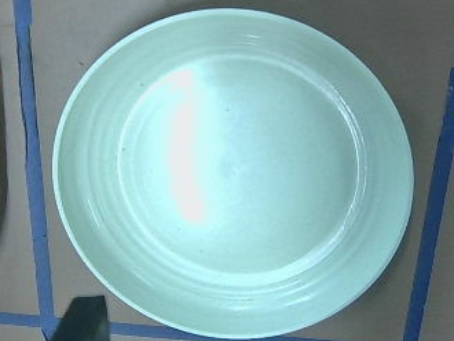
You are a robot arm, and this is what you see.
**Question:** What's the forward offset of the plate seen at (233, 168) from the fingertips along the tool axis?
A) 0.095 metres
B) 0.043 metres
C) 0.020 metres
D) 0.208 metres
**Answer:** D) 0.208 metres

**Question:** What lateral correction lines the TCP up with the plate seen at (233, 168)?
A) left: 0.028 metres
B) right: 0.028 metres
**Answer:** A) left: 0.028 metres

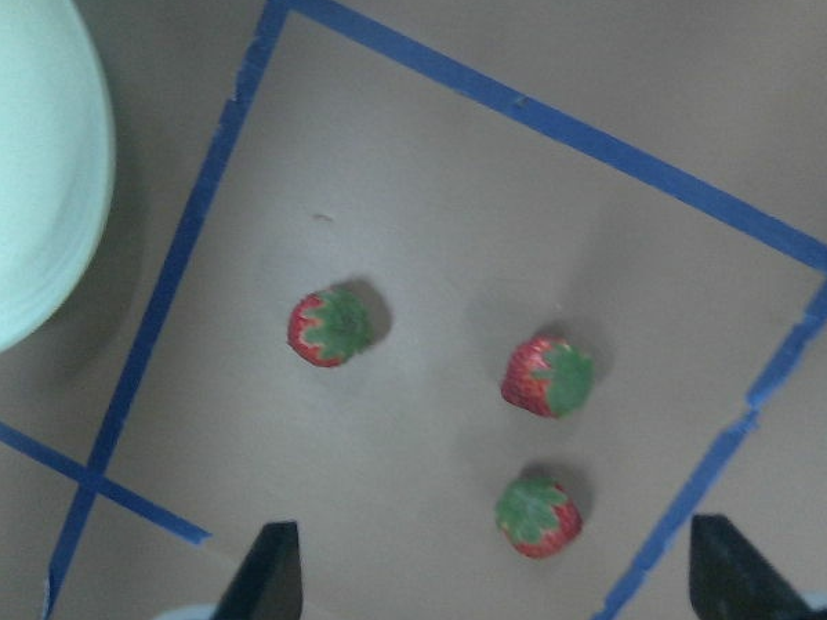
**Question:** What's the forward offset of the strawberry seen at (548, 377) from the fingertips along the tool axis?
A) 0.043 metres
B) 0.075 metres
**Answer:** B) 0.075 metres

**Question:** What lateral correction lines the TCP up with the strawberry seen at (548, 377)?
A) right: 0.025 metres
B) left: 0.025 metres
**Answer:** A) right: 0.025 metres

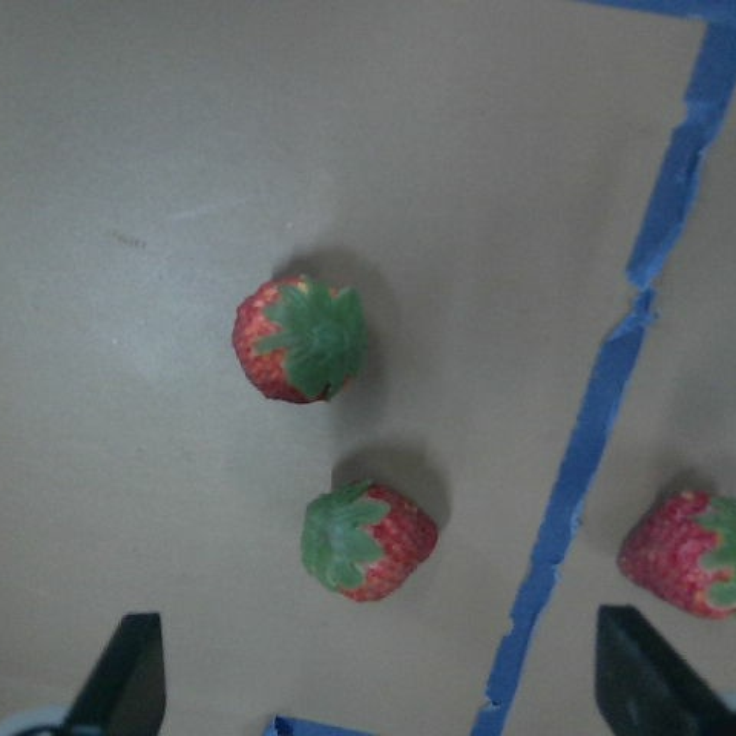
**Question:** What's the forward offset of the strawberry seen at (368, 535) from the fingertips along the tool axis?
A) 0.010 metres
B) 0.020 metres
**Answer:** B) 0.020 metres

